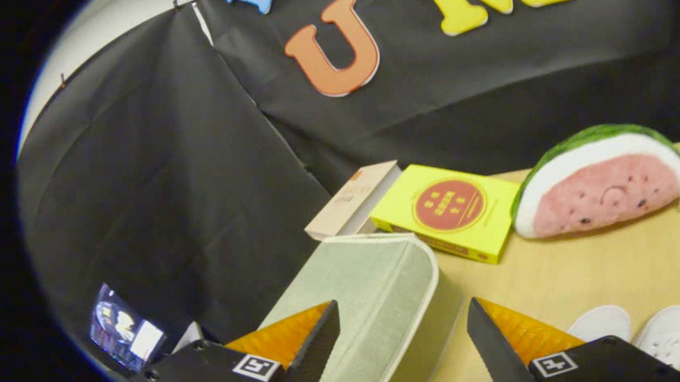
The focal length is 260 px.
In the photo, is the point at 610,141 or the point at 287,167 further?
the point at 287,167

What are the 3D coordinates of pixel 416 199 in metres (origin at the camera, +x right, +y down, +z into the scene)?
(0.140, 0.019, 0.473)

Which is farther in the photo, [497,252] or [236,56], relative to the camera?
[236,56]

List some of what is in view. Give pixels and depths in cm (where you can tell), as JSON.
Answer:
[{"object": "watermelon plush", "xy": [598, 182], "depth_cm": 20.9}, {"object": "yellow flat box", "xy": [451, 211], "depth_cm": 41.8}, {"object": "pale green fabric storage box", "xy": [361, 313]}, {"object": "tan box", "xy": [354, 199], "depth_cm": 59.9}, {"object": "wooden table", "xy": [614, 264], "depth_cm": 18.4}]

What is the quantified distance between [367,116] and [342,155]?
203 millimetres

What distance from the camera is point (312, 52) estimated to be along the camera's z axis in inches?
26.68

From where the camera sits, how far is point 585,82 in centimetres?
31.2

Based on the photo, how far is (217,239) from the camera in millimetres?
895

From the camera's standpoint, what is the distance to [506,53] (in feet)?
1.286

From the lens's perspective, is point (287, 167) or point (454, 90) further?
point (287, 167)

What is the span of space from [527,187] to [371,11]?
0.575 metres

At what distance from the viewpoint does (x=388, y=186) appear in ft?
1.982

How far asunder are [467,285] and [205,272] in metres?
0.907

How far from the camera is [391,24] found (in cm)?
49.4

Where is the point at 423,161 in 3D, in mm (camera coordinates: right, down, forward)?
(239, -98, 728)

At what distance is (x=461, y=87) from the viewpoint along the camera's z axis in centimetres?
51.7

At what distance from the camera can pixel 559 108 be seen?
1.287ft

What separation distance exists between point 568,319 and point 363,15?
0.796m
